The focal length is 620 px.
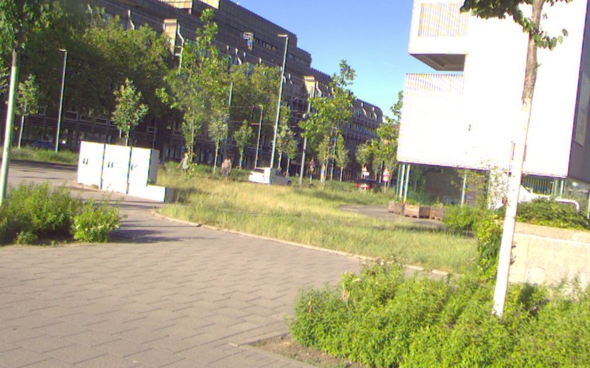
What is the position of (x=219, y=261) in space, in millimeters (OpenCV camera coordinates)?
(-981, 993, 8388)

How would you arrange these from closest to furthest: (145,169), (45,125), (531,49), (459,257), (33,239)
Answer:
1. (531,49)
2. (33,239)
3. (459,257)
4. (145,169)
5. (45,125)

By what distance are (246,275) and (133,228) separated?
391 centimetres

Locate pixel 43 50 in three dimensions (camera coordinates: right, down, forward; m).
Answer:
(-26.70, -13.81, 68.80)

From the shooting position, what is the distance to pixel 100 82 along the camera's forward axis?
230 feet

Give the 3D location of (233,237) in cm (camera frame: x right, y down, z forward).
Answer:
(-107, 91, 1101)

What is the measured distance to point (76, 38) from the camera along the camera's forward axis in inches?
369

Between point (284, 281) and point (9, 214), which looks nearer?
point (284, 281)

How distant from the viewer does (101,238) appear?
885 cm

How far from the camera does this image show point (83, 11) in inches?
373

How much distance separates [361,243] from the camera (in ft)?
37.4

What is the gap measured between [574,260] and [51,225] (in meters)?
7.20

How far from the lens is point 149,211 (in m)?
14.5

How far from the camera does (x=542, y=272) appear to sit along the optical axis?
8516 millimetres

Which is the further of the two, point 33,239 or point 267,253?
point 267,253

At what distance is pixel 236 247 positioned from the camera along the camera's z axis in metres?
9.70

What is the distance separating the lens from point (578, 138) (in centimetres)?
3158

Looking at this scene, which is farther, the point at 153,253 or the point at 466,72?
the point at 466,72

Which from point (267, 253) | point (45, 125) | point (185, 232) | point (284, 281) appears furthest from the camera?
point (45, 125)

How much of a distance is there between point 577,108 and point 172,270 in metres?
28.7

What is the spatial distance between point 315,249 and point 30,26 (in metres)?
5.44

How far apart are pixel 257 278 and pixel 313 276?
33.8 inches

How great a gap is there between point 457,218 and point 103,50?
56473 mm
